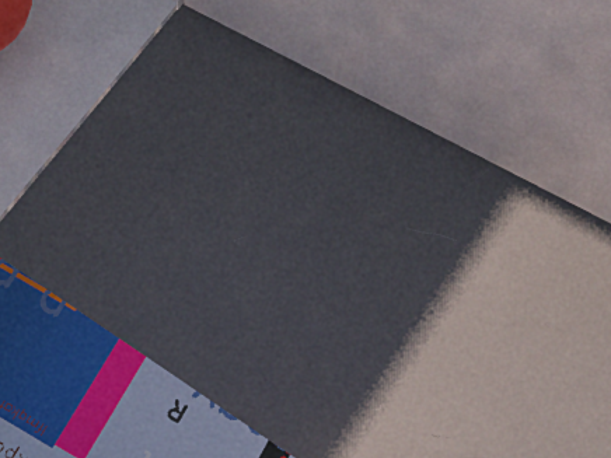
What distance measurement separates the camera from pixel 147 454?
43.2 centimetres

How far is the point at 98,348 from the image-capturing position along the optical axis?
0.44m

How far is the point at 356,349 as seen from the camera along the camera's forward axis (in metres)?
0.46

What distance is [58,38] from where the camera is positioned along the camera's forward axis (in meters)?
0.47

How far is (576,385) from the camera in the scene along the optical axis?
47.2cm

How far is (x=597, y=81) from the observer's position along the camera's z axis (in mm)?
403
